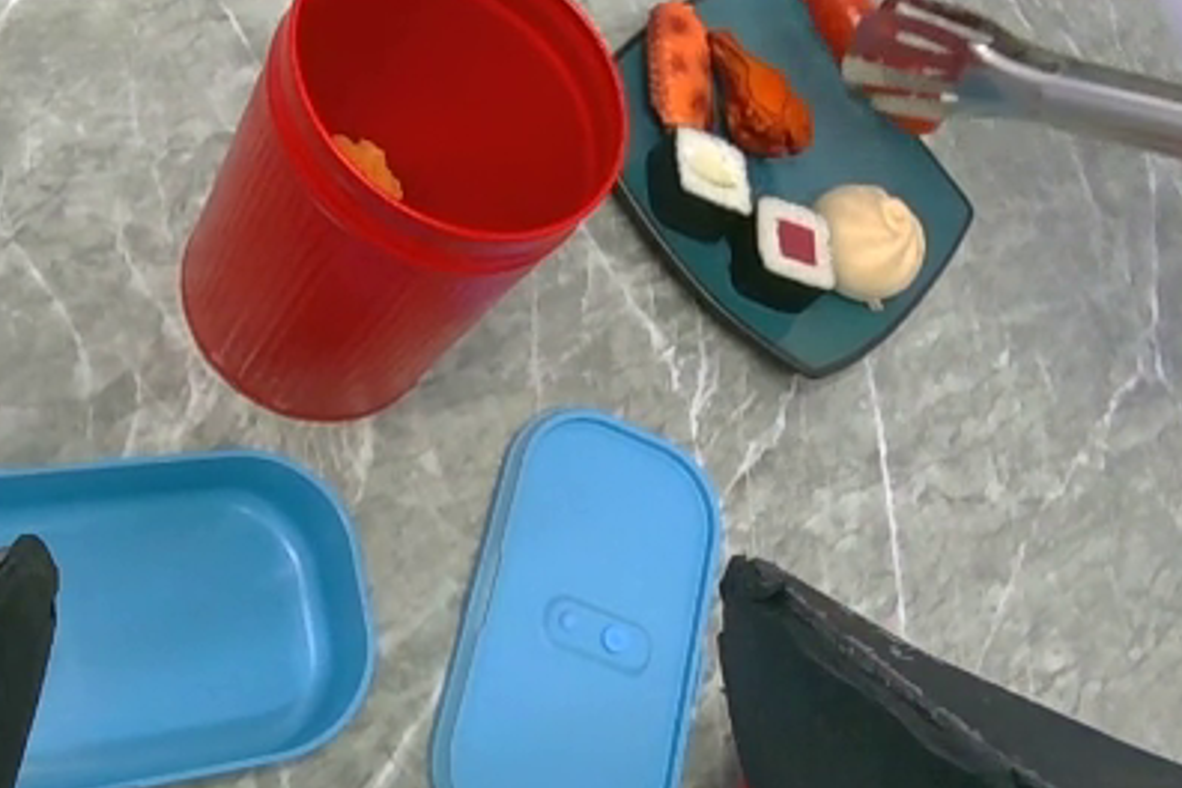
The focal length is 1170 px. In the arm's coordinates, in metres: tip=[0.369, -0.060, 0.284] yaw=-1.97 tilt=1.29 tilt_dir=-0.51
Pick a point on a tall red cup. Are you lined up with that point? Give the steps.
Tall red cup: pixel (422, 43)
Going straight down, the gripper lands at: (118, 779)
Error right in the image ~ 0.062 m
Error up in the image ~ 0.234 m
Image right, in the arm's axes = (cos(yaw), sin(yaw)) = (cos(-1.97), sin(-1.97)) = (-0.389, -0.921)
Image up, in the arm's axes = (-sin(yaw), cos(yaw)) = (0.921, -0.389)
Move = error right * image right + error up * image up = 0.062 * (-0.389, -0.921) + 0.234 * (0.921, -0.389) = (0.191, -0.148) m
Target = tip + move = (0.369, -0.060) + (0.191, -0.148) = (0.560, -0.208) m
Length of the move = sqrt(0.191**2 + (-0.148)**2) = 0.242 m
Lined up (within 0.02 m)? 0.242 >= 0.02, so no
